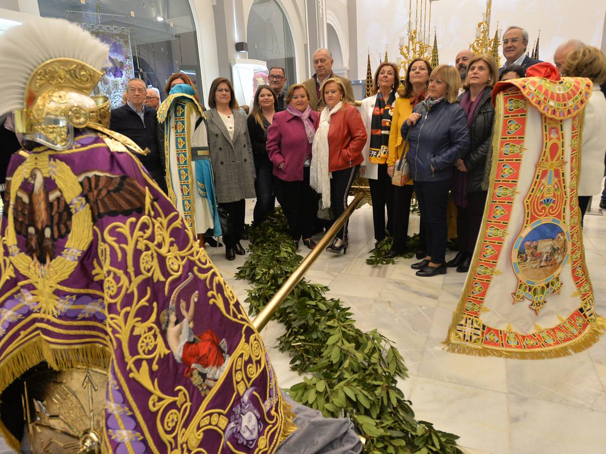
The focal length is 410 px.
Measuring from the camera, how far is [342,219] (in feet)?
12.3

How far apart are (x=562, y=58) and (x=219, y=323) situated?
10.4ft

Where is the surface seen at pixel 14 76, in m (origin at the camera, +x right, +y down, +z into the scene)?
(-0.67, -0.35, 0.93)

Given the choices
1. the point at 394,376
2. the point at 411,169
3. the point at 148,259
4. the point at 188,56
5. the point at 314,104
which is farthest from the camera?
the point at 188,56

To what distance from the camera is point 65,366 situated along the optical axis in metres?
1.06

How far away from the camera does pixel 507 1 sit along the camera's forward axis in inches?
458

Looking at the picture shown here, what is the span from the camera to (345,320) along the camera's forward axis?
2.57 m

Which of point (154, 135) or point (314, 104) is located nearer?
point (154, 135)

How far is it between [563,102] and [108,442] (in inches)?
99.0

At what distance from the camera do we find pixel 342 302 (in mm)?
2951

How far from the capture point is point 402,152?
3465 millimetres

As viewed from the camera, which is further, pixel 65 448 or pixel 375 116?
pixel 375 116

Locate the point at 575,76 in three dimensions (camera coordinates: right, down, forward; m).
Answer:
(1.66, -0.92, 2.51)

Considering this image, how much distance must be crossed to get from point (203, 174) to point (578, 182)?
9.33ft

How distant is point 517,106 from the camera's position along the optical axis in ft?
7.34

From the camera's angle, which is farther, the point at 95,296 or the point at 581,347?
the point at 581,347

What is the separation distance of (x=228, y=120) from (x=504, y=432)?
321 centimetres

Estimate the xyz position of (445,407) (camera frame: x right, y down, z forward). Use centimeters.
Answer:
(67, 85, 192)

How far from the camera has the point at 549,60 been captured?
37.9 feet

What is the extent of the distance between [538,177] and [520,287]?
0.64 meters

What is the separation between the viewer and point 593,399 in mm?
1925

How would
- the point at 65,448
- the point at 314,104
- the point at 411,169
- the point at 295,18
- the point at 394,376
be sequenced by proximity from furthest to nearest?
1. the point at 295,18
2. the point at 314,104
3. the point at 411,169
4. the point at 394,376
5. the point at 65,448

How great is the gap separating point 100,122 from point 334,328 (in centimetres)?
180
